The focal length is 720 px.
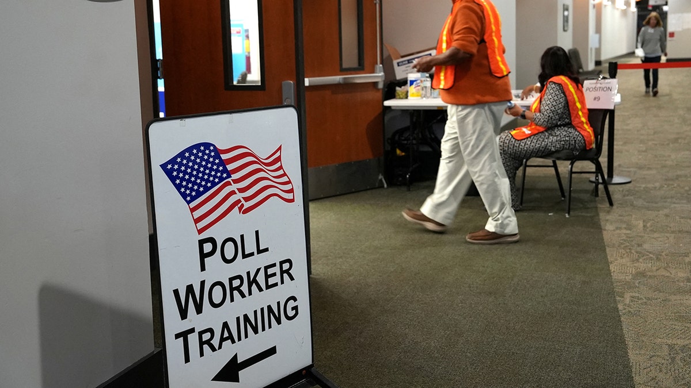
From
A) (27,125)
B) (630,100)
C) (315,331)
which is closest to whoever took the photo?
(27,125)

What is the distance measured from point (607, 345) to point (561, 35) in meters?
10.2

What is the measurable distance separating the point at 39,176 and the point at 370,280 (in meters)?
2.08

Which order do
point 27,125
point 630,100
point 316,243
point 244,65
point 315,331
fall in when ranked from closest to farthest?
1. point 27,125
2. point 315,331
3. point 244,65
4. point 316,243
5. point 630,100

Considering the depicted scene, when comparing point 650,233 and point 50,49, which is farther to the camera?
point 650,233

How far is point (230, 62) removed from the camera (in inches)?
141

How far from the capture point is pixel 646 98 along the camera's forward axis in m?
13.0

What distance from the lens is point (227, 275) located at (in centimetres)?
187

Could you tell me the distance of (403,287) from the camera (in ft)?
11.6

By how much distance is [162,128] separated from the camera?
5.65 feet

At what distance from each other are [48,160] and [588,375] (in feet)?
6.27

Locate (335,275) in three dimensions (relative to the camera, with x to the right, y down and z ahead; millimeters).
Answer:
(-53, 427, 3762)

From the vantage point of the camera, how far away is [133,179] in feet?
7.23

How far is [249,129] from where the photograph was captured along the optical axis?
1937 mm

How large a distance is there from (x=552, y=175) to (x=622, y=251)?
2403 mm

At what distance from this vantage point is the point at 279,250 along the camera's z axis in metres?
2.01

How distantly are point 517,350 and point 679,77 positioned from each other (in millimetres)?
15556

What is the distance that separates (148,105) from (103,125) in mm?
2270

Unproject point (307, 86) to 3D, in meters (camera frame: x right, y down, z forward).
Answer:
(-0.29, -0.83, 5.50)

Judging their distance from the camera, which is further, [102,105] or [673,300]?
[673,300]

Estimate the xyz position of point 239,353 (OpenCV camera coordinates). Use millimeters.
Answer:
(-280, 424, 1896)

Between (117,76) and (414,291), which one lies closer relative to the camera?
(117,76)

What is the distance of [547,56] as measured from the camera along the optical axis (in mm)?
4781
